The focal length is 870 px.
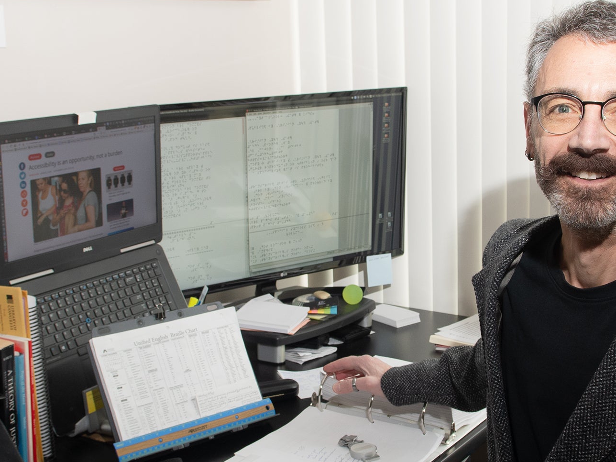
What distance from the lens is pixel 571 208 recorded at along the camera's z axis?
109 centimetres

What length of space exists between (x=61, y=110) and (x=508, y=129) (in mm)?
1109

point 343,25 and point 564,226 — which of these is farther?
point 343,25

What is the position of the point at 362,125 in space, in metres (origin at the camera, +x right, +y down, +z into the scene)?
(0.14, -0.27, 2.24)

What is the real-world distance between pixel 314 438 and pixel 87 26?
108cm

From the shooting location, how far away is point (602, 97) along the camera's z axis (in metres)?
1.06

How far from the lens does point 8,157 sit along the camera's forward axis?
153cm

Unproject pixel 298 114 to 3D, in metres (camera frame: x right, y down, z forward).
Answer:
(-0.02, -0.28, 2.13)

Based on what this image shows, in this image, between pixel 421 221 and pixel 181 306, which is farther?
pixel 421 221

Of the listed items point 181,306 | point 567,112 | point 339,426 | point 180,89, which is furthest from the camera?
point 180,89

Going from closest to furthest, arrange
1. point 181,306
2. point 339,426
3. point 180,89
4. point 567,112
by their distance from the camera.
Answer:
point 567,112 < point 339,426 < point 181,306 < point 180,89

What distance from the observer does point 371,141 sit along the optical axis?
225 centimetres

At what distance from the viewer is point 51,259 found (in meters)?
1.63

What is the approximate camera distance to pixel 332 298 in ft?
7.13

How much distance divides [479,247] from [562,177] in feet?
4.18

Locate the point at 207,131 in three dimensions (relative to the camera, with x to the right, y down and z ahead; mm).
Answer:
(-225, -223, 1981)

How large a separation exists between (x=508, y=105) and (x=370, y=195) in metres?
0.43

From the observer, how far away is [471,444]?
4.88 ft

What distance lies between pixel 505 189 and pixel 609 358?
1301mm

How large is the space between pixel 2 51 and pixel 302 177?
74 centimetres

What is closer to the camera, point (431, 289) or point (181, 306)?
point (181, 306)

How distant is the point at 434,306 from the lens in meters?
2.46

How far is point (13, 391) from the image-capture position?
4.60ft
